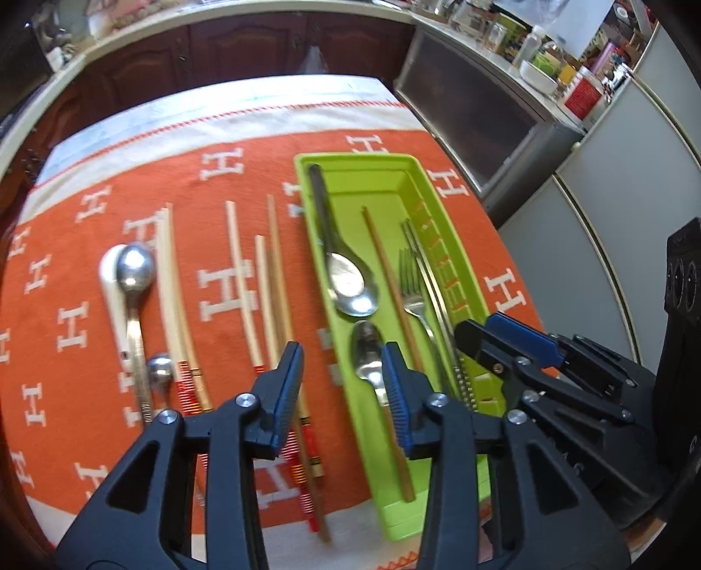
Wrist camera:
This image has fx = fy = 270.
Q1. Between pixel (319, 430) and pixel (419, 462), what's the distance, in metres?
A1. My estimate is 0.083 metres.

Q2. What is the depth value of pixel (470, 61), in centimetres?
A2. Maybe 50.5 centimetres.

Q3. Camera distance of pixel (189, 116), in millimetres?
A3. Roughly 289 millimetres from the viewpoint.

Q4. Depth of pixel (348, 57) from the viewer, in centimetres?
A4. Estimated at 71.1 centimetres.

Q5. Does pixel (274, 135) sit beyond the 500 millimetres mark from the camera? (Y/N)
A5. N.

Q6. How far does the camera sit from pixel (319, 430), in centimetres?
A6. 16.9 centimetres or so.

